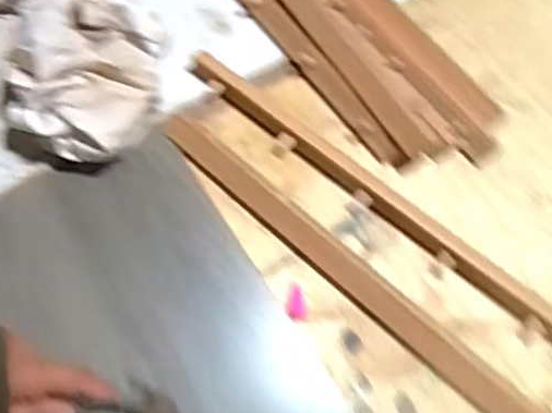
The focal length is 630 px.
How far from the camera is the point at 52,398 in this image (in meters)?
0.434

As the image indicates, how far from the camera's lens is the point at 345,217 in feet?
2.070

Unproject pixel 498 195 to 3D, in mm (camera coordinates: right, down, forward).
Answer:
(220, -11, 671)

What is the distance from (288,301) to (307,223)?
0.079m

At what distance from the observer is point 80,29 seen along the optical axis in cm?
63.8

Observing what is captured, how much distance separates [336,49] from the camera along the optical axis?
0.666 meters

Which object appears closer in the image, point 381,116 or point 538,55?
point 381,116

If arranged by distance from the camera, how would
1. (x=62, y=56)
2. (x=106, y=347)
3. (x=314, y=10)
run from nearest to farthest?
(x=106, y=347) < (x=62, y=56) < (x=314, y=10)

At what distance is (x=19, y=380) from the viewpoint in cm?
42.3

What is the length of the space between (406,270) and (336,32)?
25.9 cm

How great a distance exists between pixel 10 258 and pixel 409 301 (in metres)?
0.375

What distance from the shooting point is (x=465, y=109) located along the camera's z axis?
2.290 ft

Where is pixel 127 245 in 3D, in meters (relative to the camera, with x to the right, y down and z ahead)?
(-0.142, 0.037, 0.586)

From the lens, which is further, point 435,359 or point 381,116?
point 381,116

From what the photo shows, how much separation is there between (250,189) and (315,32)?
0.614ft

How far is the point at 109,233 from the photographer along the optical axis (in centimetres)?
59.1

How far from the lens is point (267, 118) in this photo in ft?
2.163

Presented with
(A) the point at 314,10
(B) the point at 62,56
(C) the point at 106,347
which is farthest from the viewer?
(A) the point at 314,10

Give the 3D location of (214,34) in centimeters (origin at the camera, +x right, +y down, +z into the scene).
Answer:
(-7.0, -19.2, 70.4)

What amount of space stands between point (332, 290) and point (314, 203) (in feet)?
0.289

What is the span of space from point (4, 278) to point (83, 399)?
7.13 inches

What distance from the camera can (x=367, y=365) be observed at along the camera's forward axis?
0.581 meters

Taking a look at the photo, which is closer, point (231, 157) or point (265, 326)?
point (265, 326)
